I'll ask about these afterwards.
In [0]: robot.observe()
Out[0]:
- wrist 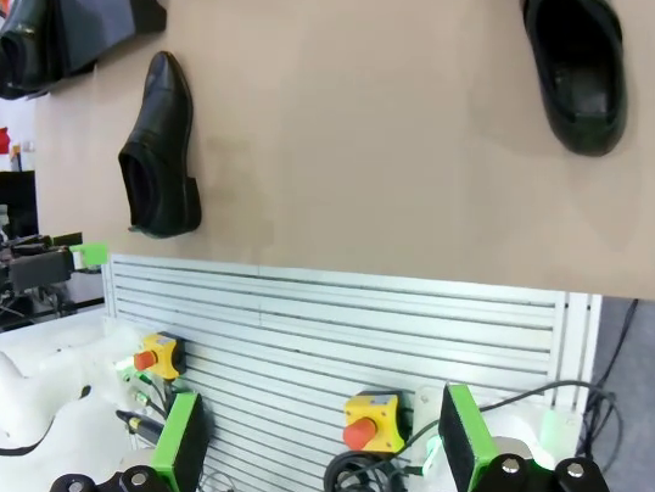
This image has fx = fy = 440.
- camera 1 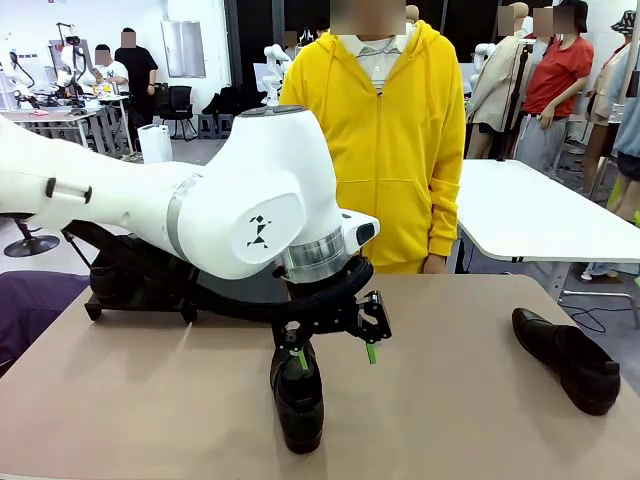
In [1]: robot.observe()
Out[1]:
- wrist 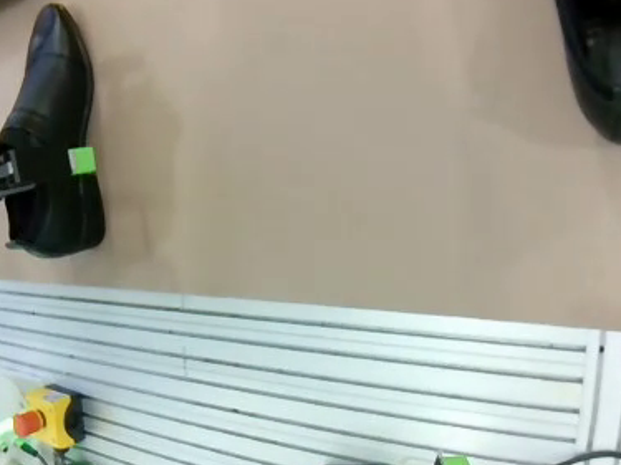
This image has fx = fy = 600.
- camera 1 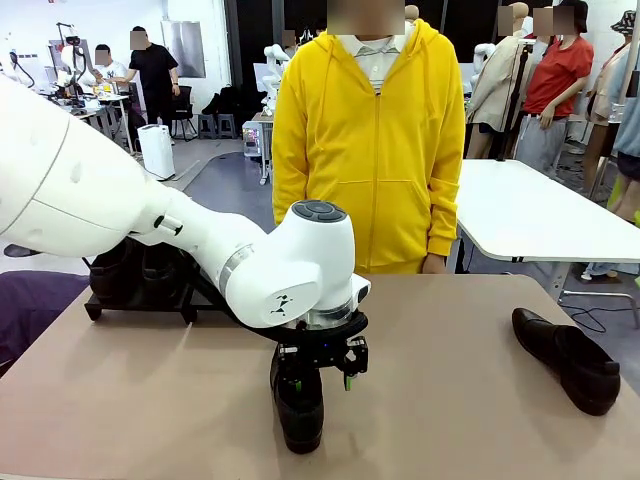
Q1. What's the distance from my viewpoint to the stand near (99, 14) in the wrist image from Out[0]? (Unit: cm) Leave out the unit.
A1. 58.2

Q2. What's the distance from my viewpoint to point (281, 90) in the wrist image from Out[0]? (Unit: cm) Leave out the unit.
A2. 51.1

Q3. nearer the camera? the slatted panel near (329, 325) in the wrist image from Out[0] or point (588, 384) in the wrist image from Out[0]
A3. point (588, 384) in the wrist image from Out[0]

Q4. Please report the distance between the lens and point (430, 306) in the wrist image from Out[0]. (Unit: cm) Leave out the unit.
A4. 59.2

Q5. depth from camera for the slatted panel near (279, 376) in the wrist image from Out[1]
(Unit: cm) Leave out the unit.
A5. 67.4

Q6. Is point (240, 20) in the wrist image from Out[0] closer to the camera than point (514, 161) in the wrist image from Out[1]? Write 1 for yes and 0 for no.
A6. 0

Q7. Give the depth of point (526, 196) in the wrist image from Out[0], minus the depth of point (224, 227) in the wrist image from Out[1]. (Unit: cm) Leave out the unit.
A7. -14.2

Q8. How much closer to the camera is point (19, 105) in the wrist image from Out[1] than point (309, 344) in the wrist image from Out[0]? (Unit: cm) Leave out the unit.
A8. 17.0

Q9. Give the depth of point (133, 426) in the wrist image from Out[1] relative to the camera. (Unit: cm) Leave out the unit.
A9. 79.9

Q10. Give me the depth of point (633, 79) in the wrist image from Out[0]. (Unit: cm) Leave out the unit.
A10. 31.4

